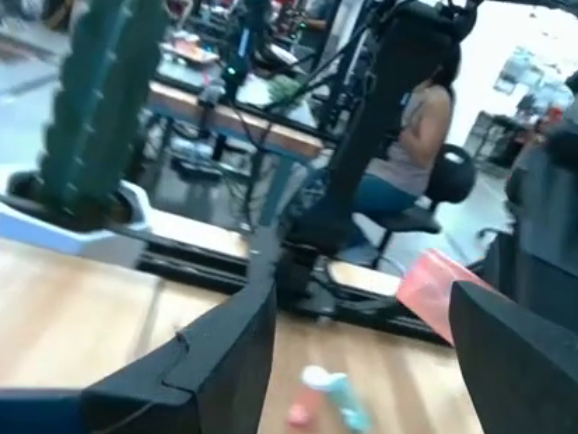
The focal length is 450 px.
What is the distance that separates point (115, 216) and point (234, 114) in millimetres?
1198

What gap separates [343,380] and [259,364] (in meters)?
0.46

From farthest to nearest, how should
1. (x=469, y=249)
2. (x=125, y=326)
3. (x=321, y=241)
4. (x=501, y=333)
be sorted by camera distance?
(x=469, y=249)
(x=321, y=241)
(x=125, y=326)
(x=501, y=333)

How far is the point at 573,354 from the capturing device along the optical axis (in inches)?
2.58

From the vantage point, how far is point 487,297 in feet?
0.30

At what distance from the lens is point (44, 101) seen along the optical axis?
3.35 metres

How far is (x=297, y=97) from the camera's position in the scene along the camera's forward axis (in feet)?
6.06

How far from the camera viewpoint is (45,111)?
3210 millimetres

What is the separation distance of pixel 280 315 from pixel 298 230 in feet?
0.40

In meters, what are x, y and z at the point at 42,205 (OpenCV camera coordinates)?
(-0.215, -0.010, 0.417)

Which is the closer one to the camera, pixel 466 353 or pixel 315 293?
pixel 466 353

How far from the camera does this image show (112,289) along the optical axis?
1.098 feet

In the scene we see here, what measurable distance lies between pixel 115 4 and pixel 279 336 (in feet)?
1.33

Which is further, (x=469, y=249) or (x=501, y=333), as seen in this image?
(x=469, y=249)

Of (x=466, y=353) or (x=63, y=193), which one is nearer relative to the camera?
(x=466, y=353)

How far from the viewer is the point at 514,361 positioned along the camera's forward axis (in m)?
0.07

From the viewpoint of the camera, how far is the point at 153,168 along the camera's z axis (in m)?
2.83

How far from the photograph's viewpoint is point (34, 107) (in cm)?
321.8

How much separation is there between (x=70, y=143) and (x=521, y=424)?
39.7cm

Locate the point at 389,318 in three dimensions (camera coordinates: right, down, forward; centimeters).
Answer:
(15.1, 15.1, 66.3)

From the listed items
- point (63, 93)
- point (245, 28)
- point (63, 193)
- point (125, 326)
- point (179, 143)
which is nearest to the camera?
point (125, 326)

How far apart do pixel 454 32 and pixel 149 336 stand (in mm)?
405

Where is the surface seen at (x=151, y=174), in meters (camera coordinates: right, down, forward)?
(-0.823, -0.258, 2.839)
